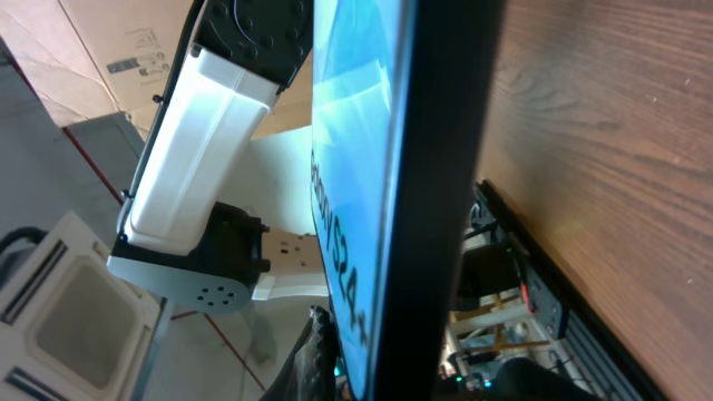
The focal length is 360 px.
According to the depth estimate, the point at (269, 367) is 4.30 metres from the camera.
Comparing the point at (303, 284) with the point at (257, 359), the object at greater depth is the point at (257, 359).
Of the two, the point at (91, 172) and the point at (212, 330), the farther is the point at (212, 330).
